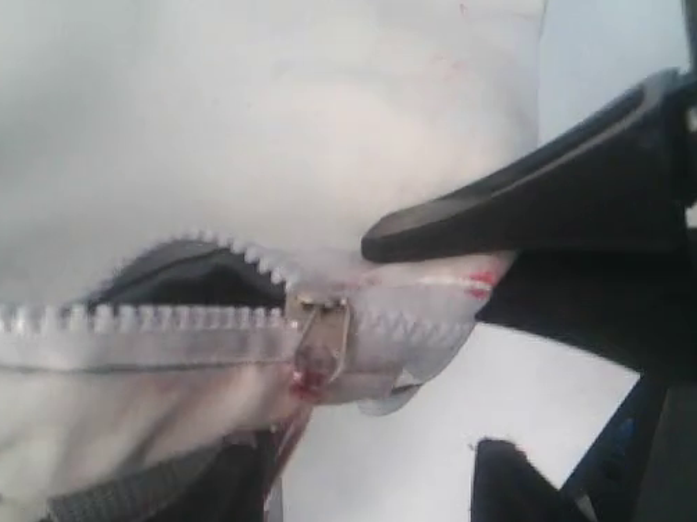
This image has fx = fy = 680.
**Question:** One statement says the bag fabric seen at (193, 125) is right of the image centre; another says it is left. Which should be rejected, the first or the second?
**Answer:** the first

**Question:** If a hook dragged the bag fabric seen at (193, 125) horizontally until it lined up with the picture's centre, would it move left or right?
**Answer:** right

